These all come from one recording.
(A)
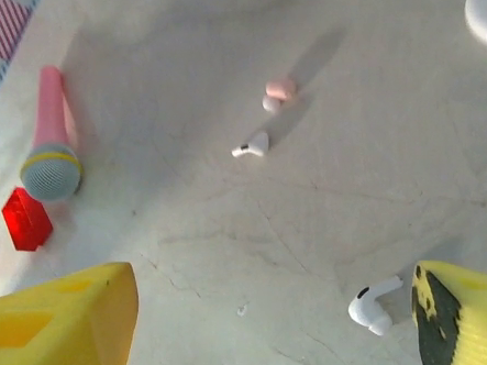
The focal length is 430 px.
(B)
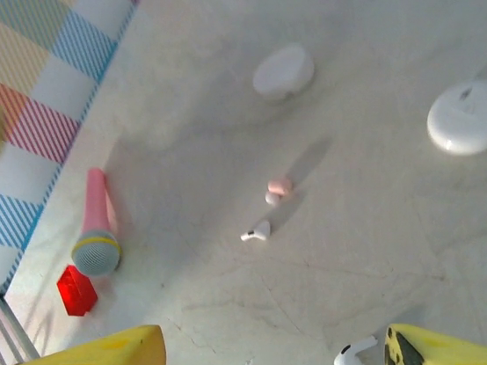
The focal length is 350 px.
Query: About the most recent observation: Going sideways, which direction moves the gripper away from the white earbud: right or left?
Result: Left.
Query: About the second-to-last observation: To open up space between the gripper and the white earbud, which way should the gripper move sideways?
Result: Left.
